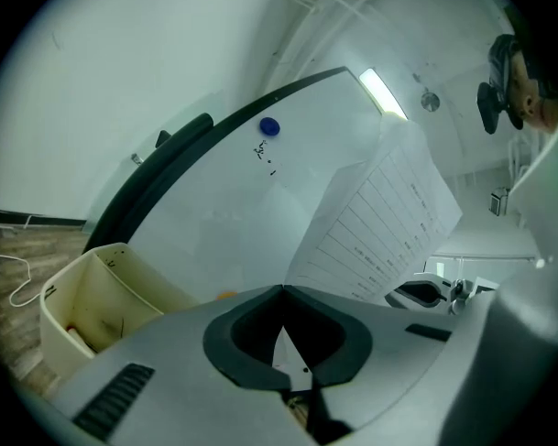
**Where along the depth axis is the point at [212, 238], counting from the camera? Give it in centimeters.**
14.2 centimeters

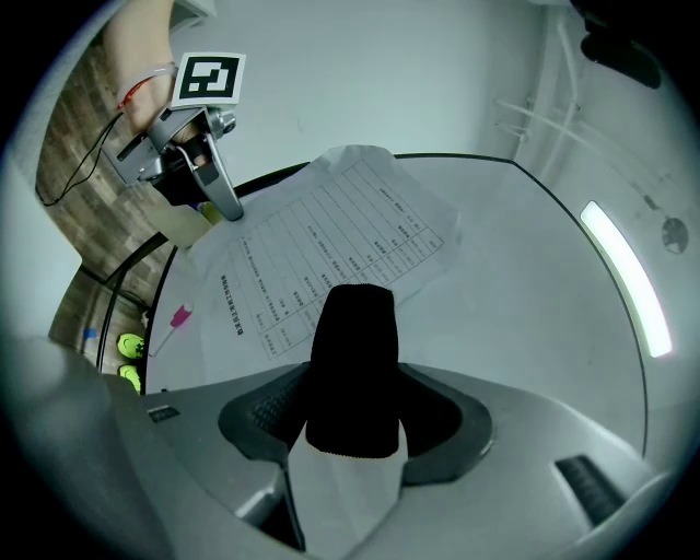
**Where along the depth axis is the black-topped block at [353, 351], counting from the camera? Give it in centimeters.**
10.6 centimeters

